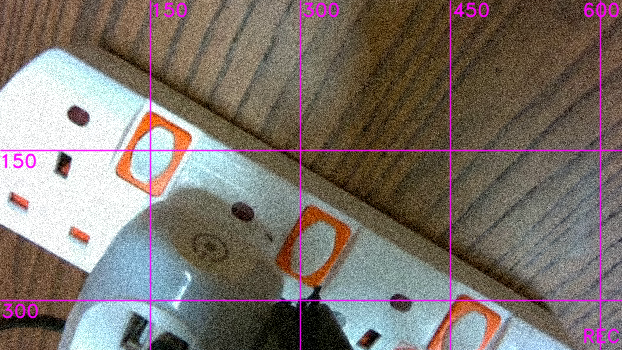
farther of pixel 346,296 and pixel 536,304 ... pixel 536,304
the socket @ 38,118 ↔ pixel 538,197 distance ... 0.15 metres
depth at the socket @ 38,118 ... 0.11 metres
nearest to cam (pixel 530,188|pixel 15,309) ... pixel 530,188
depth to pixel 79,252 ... 0.12 metres
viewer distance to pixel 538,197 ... 0.12 metres
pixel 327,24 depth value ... 0.11 metres
